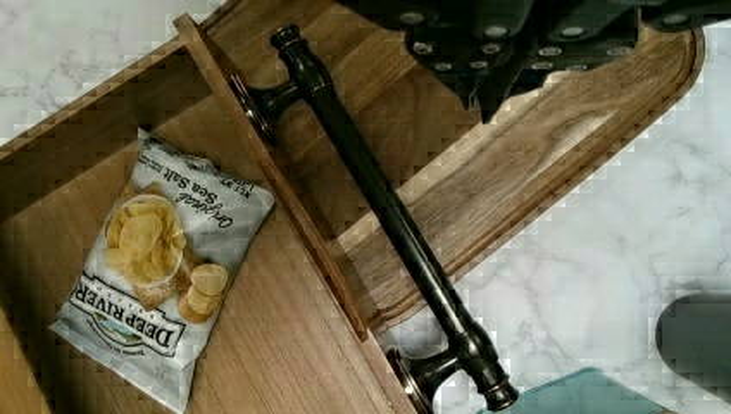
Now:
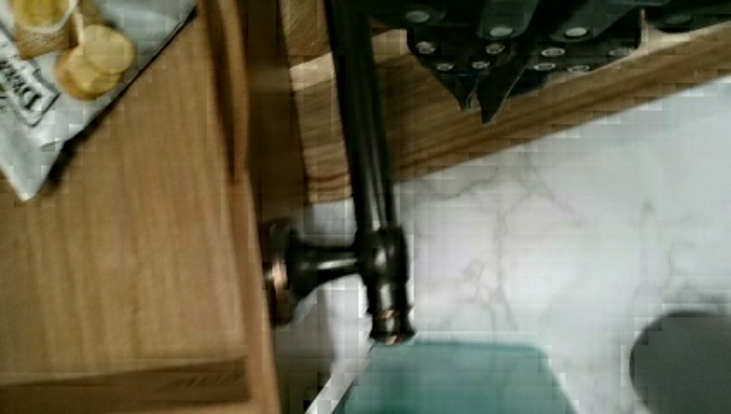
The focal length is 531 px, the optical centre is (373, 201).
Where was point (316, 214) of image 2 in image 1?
[395, 336]
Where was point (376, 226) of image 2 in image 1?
[461, 328]
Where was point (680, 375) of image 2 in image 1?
[696, 348]
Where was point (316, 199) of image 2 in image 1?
[391, 324]
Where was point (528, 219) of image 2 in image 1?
[546, 279]
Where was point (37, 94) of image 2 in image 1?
[169, 331]
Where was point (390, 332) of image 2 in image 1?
[502, 399]
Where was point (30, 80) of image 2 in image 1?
[160, 323]
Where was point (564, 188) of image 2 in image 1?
[561, 247]
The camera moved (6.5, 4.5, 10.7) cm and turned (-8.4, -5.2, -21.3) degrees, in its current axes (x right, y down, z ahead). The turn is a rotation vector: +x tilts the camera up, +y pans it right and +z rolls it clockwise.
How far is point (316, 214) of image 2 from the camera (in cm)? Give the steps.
In image 1: (395, 336)
Lens distortion: small
Corrected for the turn = (395, 336) rotated by (8.4, 5.2, 21.3) degrees = (406, 265)
Disparity in x = 406 - 316 = 90 px
Pixels from centre = 406 - 373 = 33 px
Depth = (focal length · move right - pixels from centre · move ahead) / disparity = (531 · 6.5 - 33 · 10.7) / 90 = (3451.5 - 353.1) / 90 = 3098.4 / 90 = 34.4 cm
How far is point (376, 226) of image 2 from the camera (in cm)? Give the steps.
In image 1: (461, 328)
Lens distortion: small
Corrected for the turn = (461, 328) rotated by (8.4, 5.2, 21.3) degrees = (469, 282)
Disparity in x = 469 - 376 = 93 px
Pixels from centre = 469 - 373 = 96 px
Depth = (focal length · move right - pixels from centre · move ahead) / disparity = (531 · 6.5 - 96 · 10.7) / 93 = (3451.5 - 1027.2) / 93 = 2424.3 / 93 = 26.1 cm
